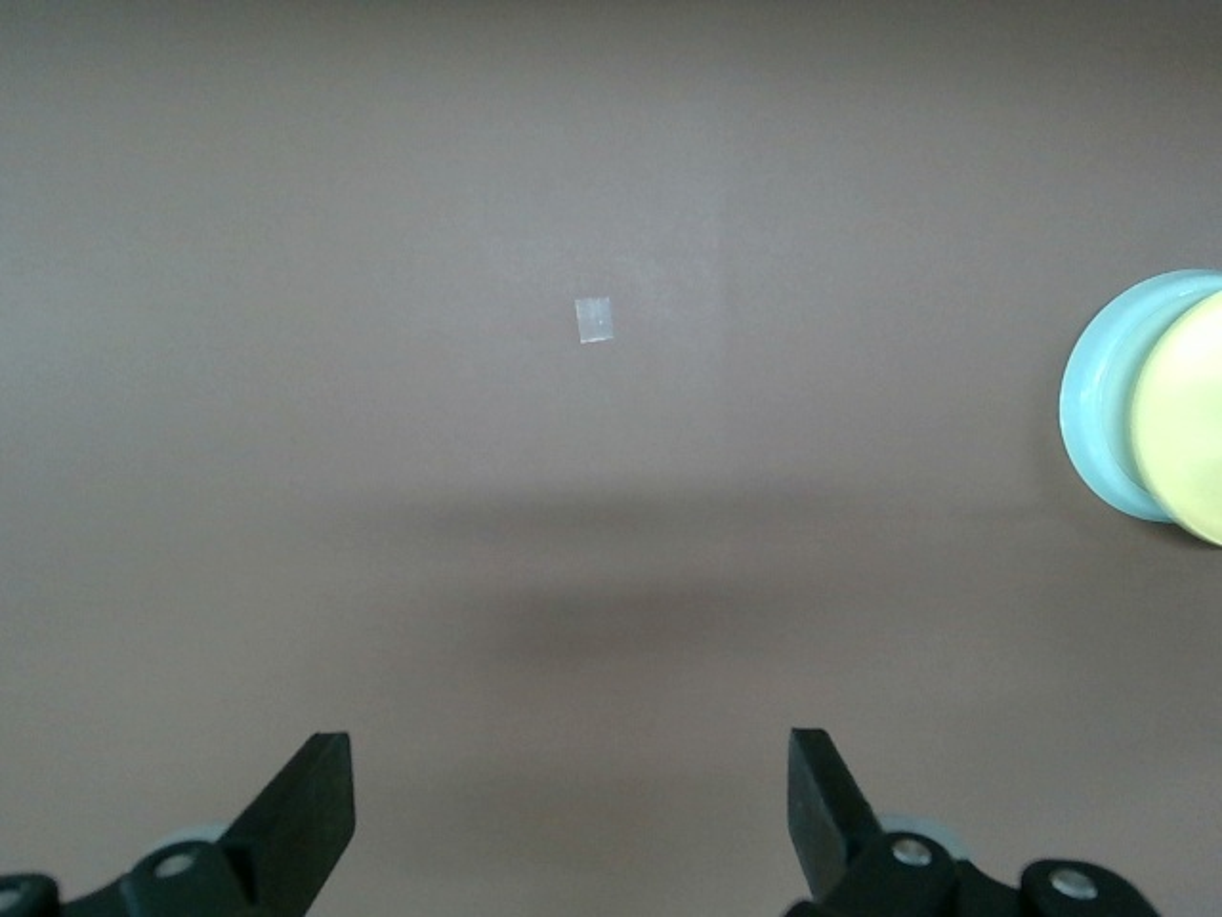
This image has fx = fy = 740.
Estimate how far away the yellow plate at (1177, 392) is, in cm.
45.4
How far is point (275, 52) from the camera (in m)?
0.502
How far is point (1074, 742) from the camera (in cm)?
55.8
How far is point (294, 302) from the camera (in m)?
0.524
